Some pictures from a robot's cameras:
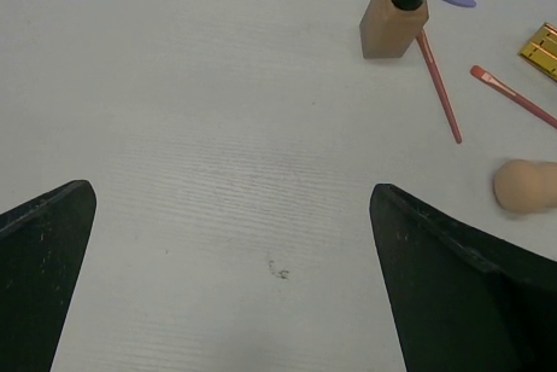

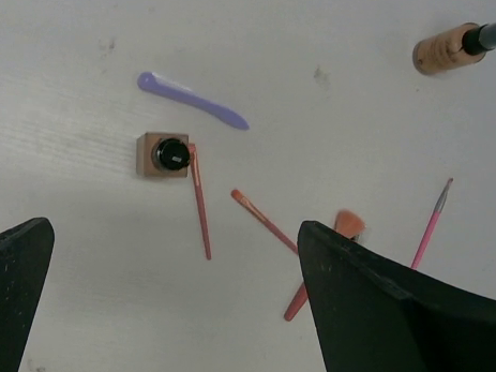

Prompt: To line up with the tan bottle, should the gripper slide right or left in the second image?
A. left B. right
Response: B

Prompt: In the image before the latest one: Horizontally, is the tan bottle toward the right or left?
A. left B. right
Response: B

